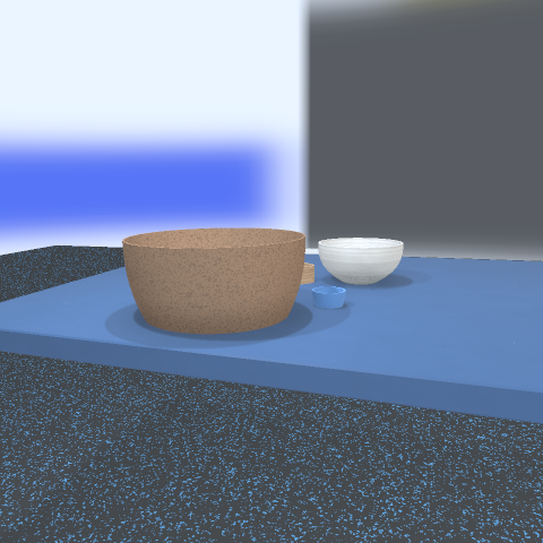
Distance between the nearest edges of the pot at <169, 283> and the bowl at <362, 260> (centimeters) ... 11.4
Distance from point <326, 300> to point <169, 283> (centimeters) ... 23.0
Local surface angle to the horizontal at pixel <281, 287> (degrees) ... 78
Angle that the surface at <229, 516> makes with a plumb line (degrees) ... 90
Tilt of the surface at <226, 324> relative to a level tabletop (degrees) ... 67
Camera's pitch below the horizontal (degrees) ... 10
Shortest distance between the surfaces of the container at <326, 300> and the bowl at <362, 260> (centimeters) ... 9.2
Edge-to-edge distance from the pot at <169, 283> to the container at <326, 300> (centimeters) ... 2.7
